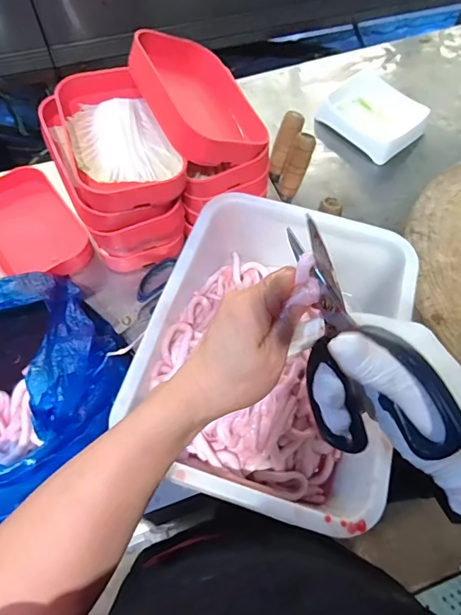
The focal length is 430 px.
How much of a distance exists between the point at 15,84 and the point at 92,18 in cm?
36.9

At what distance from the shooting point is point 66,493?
26.6cm

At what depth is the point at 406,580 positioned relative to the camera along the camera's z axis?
1093mm

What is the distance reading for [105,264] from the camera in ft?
1.985

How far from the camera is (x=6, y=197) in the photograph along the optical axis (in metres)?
0.633

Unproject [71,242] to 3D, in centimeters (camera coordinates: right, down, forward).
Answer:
(-22.7, -9.4, 61.6)

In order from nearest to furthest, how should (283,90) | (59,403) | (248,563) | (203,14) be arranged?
(248,563)
(59,403)
(283,90)
(203,14)

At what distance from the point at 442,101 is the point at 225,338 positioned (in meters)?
0.748

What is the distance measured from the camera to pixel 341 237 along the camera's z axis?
0.524 metres

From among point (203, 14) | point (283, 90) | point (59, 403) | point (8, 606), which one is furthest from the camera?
point (203, 14)

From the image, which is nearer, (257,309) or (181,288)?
(257,309)

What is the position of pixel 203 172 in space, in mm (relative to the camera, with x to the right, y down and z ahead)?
(-33, -169, 536)

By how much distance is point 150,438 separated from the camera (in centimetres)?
27.8

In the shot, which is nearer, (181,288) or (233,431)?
(233,431)

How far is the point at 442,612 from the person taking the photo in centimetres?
43.3

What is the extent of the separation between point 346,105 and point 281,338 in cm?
64.9

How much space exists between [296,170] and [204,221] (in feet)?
0.691

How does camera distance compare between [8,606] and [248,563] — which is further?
[248,563]

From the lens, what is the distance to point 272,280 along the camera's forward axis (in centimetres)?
28.8

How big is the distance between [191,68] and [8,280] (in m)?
0.345

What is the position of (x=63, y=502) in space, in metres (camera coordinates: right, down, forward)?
(-0.102, 0.120, 0.264)

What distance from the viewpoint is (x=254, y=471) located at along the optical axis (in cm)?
43.4

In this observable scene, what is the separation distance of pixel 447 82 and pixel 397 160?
0.210 meters
